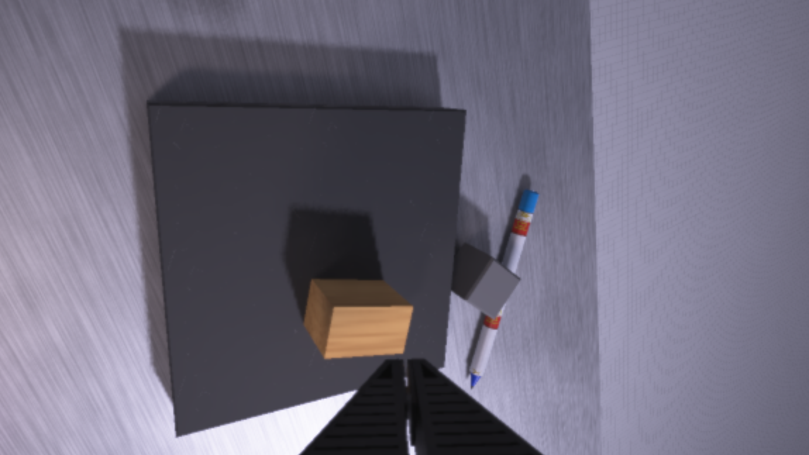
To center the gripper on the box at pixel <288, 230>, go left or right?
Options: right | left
left
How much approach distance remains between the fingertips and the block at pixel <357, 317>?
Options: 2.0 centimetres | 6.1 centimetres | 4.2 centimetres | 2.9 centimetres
4.2 centimetres
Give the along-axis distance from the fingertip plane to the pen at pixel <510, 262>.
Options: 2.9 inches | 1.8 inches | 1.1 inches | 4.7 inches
4.7 inches
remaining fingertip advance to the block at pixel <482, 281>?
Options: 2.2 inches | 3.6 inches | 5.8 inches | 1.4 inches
3.6 inches
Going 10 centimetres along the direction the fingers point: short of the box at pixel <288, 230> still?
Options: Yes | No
No
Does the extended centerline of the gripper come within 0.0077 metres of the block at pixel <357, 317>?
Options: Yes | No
No
